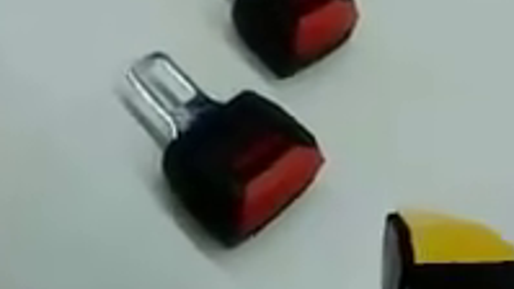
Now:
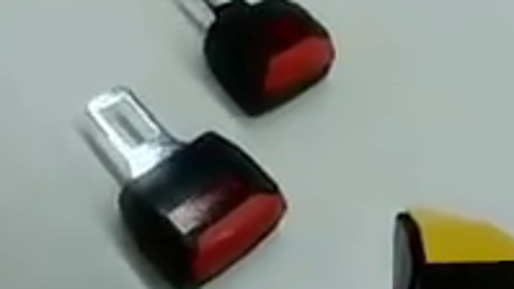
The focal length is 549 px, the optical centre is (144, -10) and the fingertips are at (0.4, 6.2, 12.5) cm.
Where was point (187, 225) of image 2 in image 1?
[231, 180]
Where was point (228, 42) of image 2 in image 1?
[256, 8]
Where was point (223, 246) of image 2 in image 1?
[266, 199]
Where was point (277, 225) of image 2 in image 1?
[316, 177]
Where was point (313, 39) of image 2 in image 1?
[338, 3]
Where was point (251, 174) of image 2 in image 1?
[290, 128]
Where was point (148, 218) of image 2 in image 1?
[191, 175]
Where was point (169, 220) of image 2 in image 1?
[212, 177]
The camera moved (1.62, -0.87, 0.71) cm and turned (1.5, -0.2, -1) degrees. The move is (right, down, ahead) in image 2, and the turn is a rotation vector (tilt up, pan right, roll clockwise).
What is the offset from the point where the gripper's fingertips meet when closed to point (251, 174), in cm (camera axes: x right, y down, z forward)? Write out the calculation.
In image 1: (290, 128)
Lens distortion: noticeable, but triangulation still works here
Without the rotation = (290, 128) rotated by (-1.5, 0.2, 1) degrees = (291, 146)
Shift in x = 291 - 251 = 40 px
Pixels from centre = 291 - 144 = 147 px
Depth = (focal length * move right - pixels from centre * move ahead) / shift = (549 * 1.62 - 147 * 0.71) / 40 = (889.38 - 104.37) / 40 = 785.01 / 40 = 19.6 cm
Right of the camera ~ 4.0 cm
Down from the camera ~ 6.9 cm
From the fingertips = (right, down, depth) - fingertips = (4.0, 6.9, 19.6) - (0.4, 6.2, 12.5) = (3.6, 0.7, 7.1) cm
Between the fingers? no
